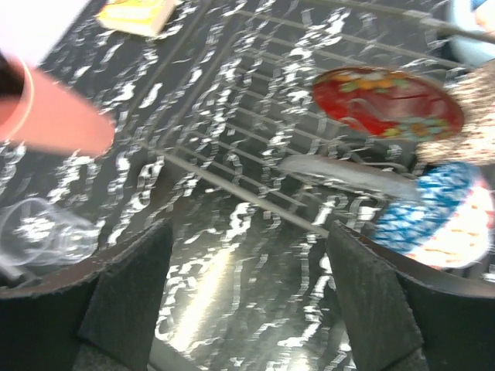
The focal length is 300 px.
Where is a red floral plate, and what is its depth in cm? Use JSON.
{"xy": [387, 102], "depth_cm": 30.7}
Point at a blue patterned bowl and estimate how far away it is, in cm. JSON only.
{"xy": [432, 212], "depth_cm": 31.9}
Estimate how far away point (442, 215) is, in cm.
31.4
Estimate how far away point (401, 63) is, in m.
0.433
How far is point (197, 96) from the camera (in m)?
0.493
